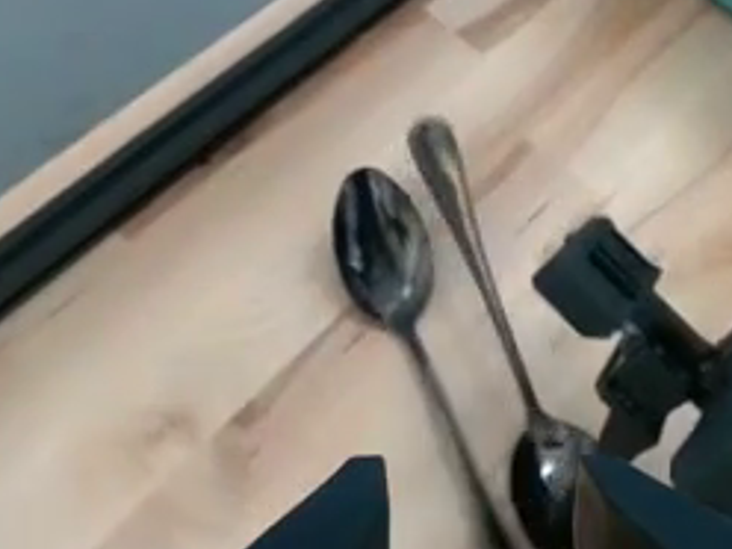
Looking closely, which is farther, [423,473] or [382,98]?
[382,98]

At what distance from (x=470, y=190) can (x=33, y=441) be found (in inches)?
8.73

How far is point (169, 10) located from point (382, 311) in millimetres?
1257

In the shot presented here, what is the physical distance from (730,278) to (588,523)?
0.384 metres

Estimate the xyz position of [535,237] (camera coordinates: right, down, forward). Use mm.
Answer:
(79, -17, 445)

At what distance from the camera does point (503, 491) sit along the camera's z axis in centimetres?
38.4

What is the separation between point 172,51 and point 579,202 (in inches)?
45.71

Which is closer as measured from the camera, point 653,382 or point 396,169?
point 653,382

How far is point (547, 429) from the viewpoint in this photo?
393mm

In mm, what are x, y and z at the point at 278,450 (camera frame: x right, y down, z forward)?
(-34, 70, 379)

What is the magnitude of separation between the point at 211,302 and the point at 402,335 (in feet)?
0.271

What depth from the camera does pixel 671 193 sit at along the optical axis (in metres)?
0.469

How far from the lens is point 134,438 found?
1.225 ft

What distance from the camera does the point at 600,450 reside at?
33.4 centimetres

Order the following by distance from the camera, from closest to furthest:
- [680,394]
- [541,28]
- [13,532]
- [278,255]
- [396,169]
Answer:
[680,394] → [13,532] → [278,255] → [396,169] → [541,28]

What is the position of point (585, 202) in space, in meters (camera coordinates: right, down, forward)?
(0.106, -0.034, 0.459)

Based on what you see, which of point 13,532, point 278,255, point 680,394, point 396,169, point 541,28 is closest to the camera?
point 680,394

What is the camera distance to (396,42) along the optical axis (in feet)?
1.603

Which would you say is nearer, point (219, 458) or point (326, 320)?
point (219, 458)

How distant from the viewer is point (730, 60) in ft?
1.699

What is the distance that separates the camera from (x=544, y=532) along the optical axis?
1.225 ft

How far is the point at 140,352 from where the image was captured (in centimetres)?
39.1

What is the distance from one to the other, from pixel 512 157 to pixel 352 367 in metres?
0.138
